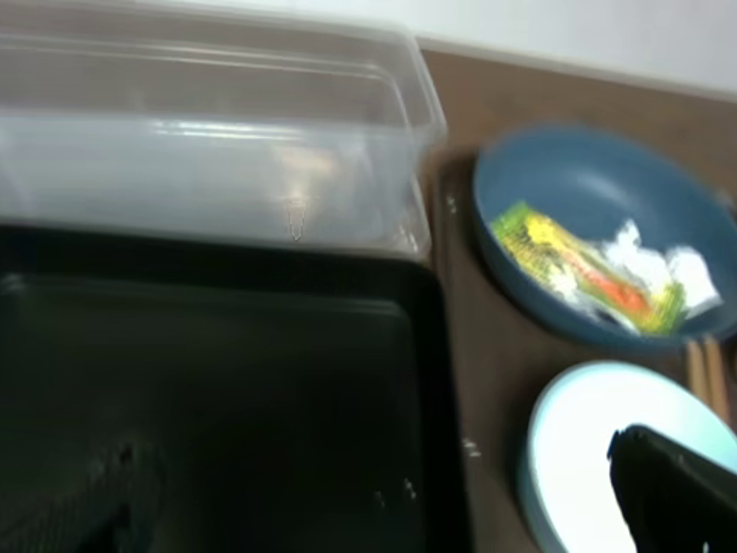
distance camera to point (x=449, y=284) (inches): 13.5
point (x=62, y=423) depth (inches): 9.9
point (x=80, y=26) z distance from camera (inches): 13.0
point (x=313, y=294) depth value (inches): 12.6
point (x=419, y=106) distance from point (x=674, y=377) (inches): 9.6
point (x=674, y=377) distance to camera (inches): 12.8
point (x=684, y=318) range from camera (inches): 12.6
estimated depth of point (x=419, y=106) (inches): 12.0
